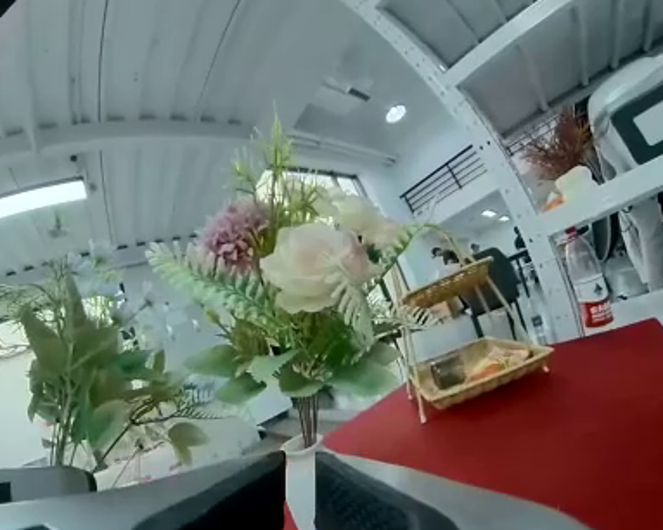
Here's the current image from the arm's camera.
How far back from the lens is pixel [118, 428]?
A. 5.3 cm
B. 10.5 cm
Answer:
B. 10.5 cm
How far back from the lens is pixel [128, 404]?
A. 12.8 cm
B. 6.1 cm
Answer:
A. 12.8 cm
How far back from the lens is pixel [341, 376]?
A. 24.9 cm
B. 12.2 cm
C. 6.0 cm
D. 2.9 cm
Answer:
B. 12.2 cm
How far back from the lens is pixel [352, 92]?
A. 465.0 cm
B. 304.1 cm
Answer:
A. 465.0 cm
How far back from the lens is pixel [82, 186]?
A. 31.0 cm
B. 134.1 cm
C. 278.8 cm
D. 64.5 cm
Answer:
B. 134.1 cm
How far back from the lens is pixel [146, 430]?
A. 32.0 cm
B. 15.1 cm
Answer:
B. 15.1 cm
